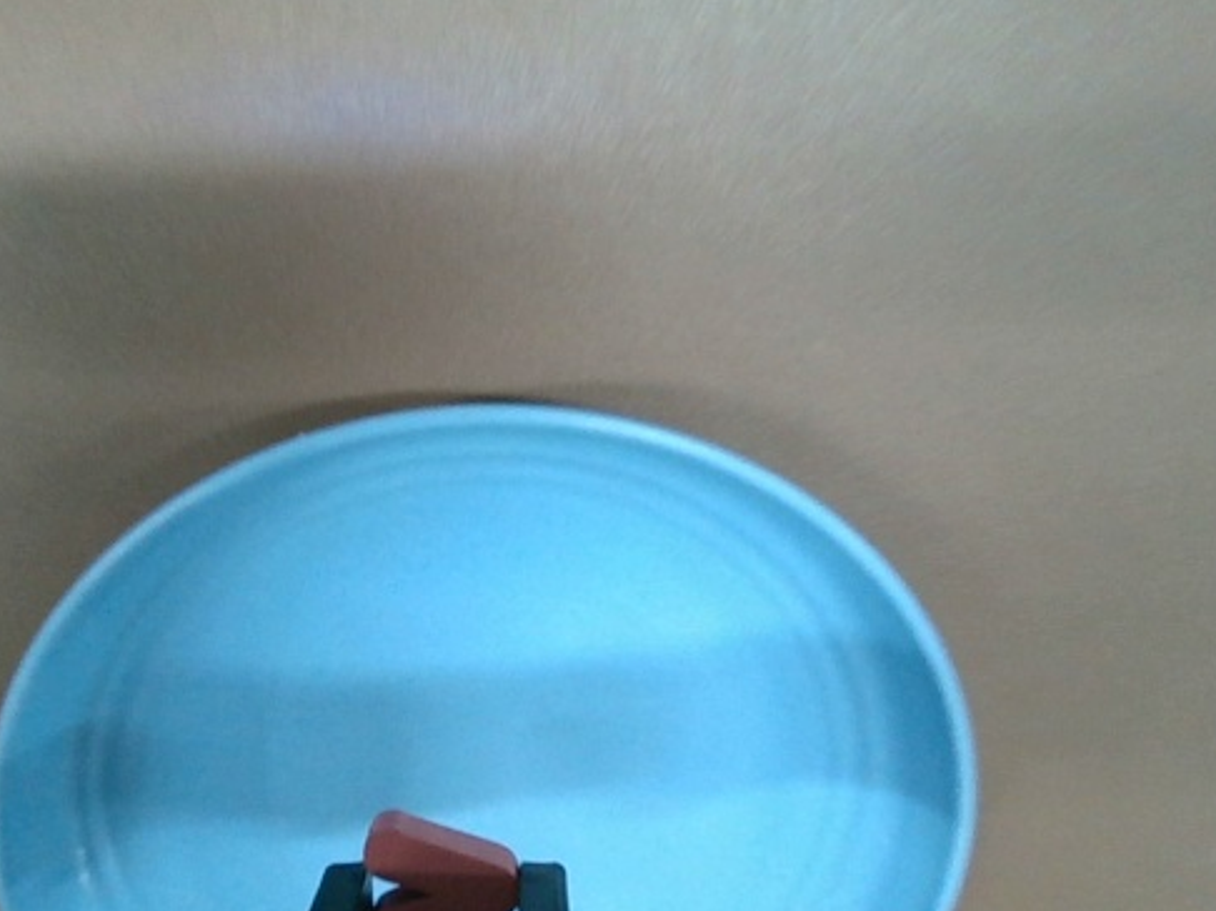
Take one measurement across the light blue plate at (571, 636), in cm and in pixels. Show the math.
Actual size ≈ 17.9 cm
Opposite edges: (4, 714), (967, 724)
Size in the image = √((967 − 4)² + (724 − 714)²) = 963 px
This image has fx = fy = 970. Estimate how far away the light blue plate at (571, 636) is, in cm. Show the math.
Distance from the camera = focal length × actual size ÷ size in the image = 970 × 17.9 ÷ 963 = 18.0 cm
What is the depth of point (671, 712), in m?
0.205
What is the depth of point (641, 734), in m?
0.207
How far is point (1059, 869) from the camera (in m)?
0.232
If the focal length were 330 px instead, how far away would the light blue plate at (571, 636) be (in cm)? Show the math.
Distance from the camera = focal length × actual size ÷ size in the image = 330 × 17.9 ÷ 963 = 6.1 cm
